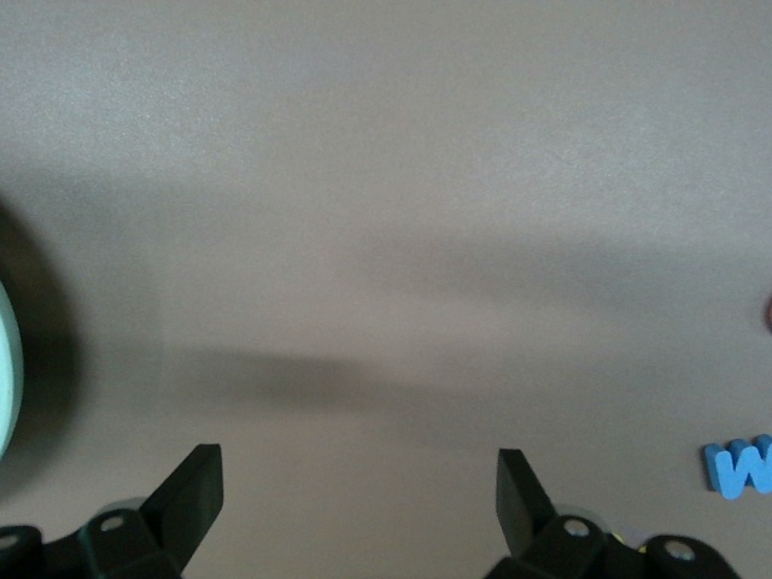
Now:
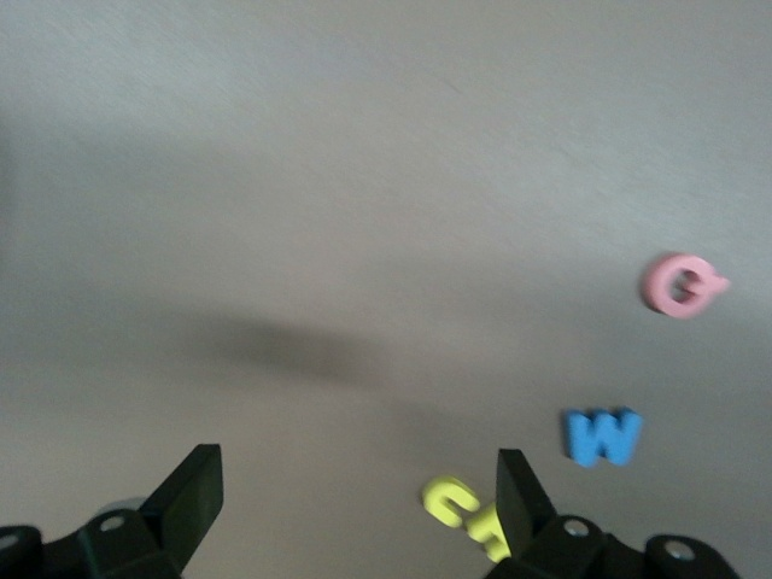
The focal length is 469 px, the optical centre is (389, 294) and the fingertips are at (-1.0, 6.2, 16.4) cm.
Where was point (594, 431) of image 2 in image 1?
[738, 465]
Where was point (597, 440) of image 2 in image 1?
[744, 473]
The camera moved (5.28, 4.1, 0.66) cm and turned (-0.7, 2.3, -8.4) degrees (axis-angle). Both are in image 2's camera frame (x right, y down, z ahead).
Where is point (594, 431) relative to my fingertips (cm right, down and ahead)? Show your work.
Same point in image 1: (738, 465)
Lens distortion: small
With the camera's turn undone = (738, 465) rotated by (0.7, -2.3, 8.4) degrees = (681, 500)
Shift in x = 681 - 594 = 87 px
Pixels from centre = 681 - 389 = 292 px
Depth = (focal length * move right - pixels from centre * move ahead) / shift = (469 * 5.28 - 292 * 0.66) / 87 = (2476.32 - 192.72) / 87 = 2283.6 / 87 = 26.2 cm
Right of the camera ≈ 11.6 cm
Down from the camera ≈ 7.8 cm
From the fingertips = (right, down, depth) - fingertips = (11.6, 7.8, 26.2) - (-1.0, 6.2, 16.4) = (12.6, 1.6, 9.8) cm
Between the fingers? no
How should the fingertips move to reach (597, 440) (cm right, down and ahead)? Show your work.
Same point in image 1: (744, 473)
Lens distortion: small
With the camera's turn undone = (744, 473) rotated by (0.7, -2.3, 8.4) degrees = (685, 509)
Shift in x = 685 - 597 = 88 px
Pixels from centre = 685 - 389 = 296 px
Depth = (focal length * move right - pixels from centre * move ahead) / shift = (469 * 5.28 - 296 * 0.66) / 88 = (2476.32 - 195.36) / 88 = 2280.96 / 88 = 25.9 cm
Right of the camera ≈ 11.6 cm
Down from the camera ≈ 8.2 cm
From the fingertips = (right, down, depth) - fingertips = (11.6, 8.2, 25.9) - (-1.0, 6.2, 16.4) = (12.6, 2.0, 9.5) cm
Between the fingers? no
